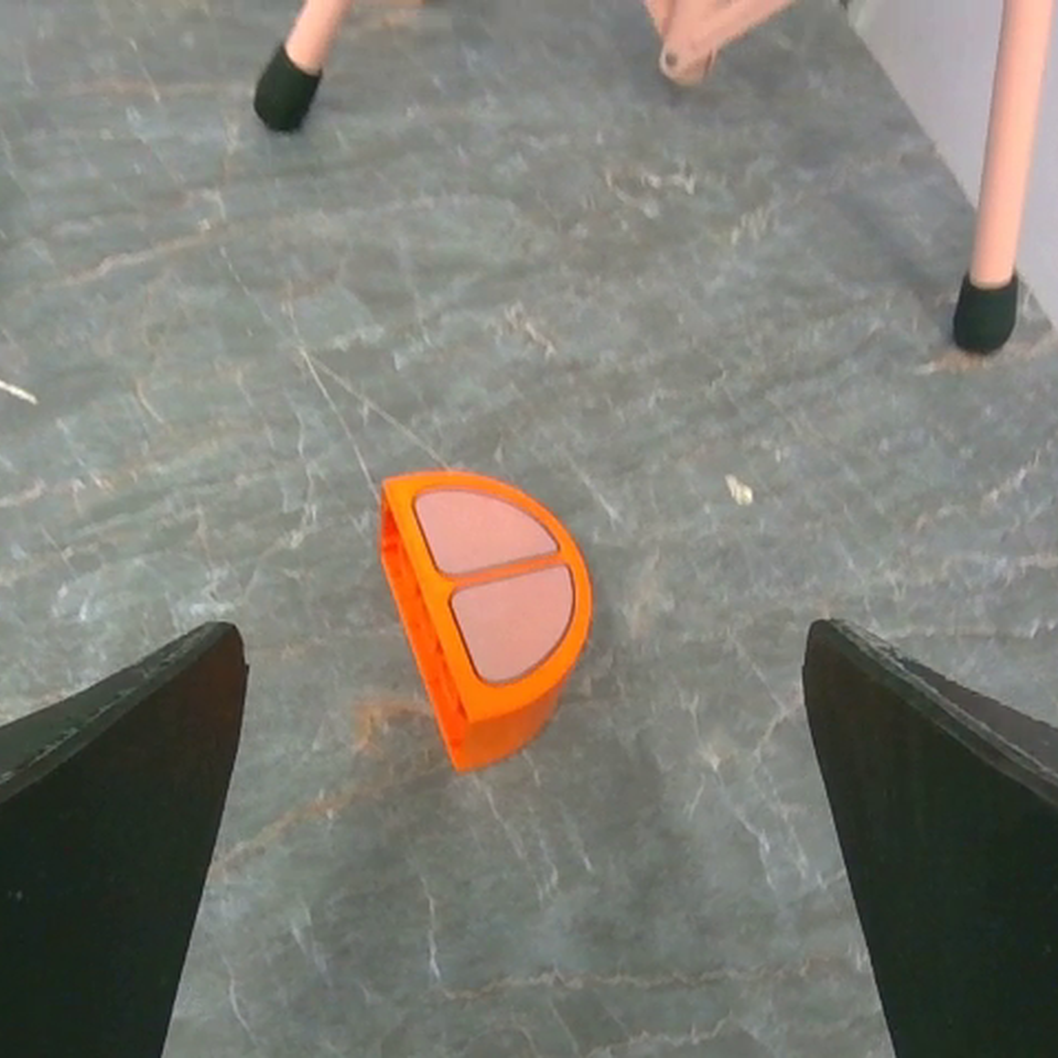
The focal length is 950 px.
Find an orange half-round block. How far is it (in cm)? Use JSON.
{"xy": [483, 563], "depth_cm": 21.5}
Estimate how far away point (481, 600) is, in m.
0.209
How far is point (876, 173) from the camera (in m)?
0.393
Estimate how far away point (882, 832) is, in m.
0.120
